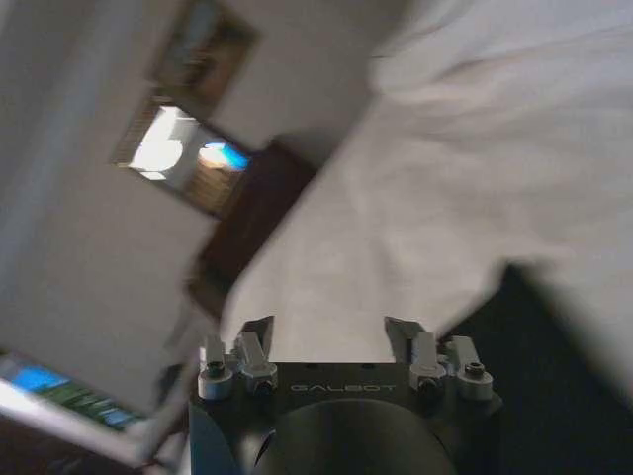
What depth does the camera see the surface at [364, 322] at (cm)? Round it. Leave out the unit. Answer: 51
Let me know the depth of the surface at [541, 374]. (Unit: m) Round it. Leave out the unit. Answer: 0.26
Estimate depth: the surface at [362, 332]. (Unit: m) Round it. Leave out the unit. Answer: 0.51
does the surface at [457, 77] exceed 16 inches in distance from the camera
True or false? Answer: true
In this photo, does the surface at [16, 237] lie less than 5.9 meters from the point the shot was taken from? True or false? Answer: true
